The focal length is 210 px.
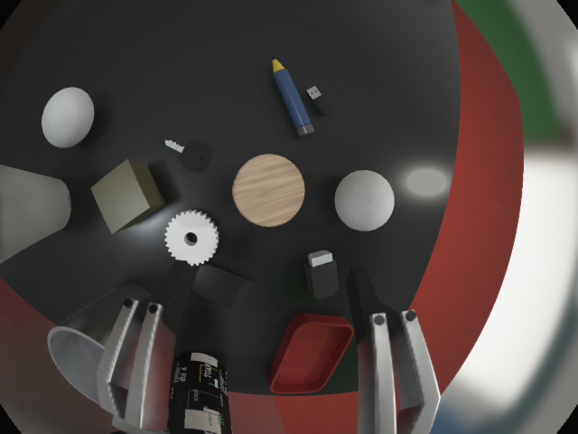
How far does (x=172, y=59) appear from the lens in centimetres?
15.0

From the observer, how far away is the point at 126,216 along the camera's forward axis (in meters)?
0.125

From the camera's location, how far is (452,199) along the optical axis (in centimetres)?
145.8

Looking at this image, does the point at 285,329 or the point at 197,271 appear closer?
the point at 197,271

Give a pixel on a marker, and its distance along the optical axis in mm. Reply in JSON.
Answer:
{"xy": [292, 99], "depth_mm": 175}

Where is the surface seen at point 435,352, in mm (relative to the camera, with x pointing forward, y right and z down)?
(1775, 1758, 1617)

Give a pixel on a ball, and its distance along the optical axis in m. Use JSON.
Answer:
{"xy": [364, 200], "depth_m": 0.164}

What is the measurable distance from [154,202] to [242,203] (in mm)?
74

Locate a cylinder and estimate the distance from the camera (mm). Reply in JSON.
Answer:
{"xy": [268, 190], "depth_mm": 143}

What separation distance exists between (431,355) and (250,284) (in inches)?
110.23

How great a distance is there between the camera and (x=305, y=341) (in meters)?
0.222

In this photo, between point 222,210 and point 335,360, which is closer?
point 222,210

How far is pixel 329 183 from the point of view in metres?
0.210

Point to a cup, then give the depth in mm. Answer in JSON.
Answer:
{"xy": [93, 329], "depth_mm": 78}

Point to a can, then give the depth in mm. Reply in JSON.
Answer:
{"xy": [198, 396], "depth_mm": 128}

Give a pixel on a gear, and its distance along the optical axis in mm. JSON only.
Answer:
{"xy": [187, 246], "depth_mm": 166}

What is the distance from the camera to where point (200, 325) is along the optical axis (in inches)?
7.45

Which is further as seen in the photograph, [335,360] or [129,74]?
[335,360]

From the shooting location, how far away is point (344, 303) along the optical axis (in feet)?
0.766

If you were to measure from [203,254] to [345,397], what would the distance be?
2.124 meters

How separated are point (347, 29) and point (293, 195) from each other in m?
0.243

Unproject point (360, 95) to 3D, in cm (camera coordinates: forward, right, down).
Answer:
(20.9, 8.2, -13.9)

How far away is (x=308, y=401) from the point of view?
1303 millimetres
